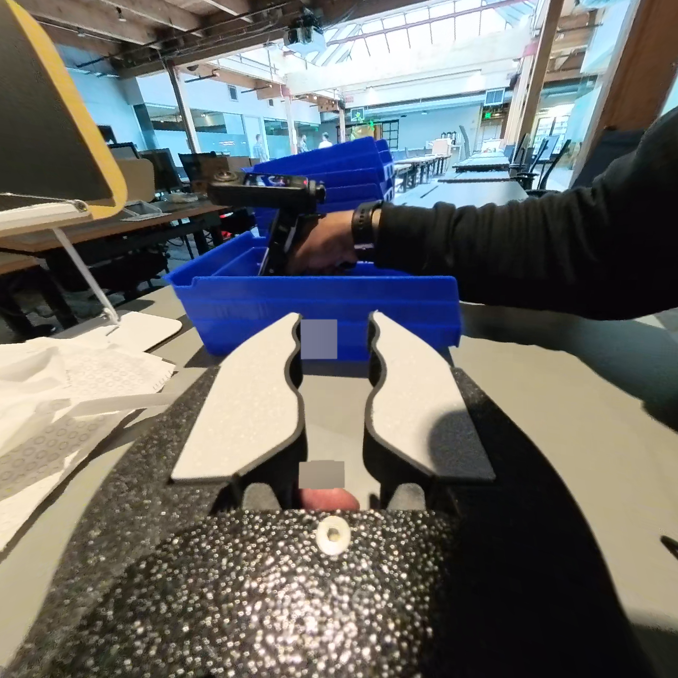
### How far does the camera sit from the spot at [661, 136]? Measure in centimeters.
Depth: 22.8 cm.

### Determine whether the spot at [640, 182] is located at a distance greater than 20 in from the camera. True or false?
false

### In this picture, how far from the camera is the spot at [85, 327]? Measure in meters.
Maybe 0.422 m.

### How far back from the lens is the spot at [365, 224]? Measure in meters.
0.319 m from the camera.

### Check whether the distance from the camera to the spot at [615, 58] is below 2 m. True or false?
true

